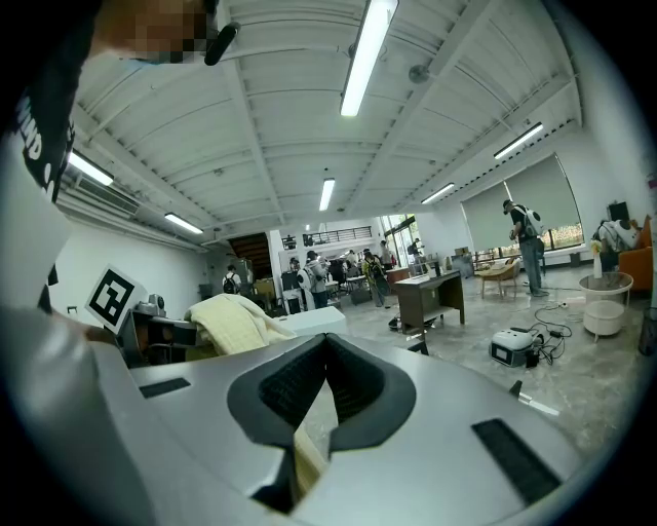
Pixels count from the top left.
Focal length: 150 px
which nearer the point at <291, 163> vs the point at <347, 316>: The point at <291, 163>.
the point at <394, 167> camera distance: 2.72 metres.
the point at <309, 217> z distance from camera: 4.18 metres.
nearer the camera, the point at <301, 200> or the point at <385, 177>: The point at <385, 177>.
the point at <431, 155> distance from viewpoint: 2.32 metres.
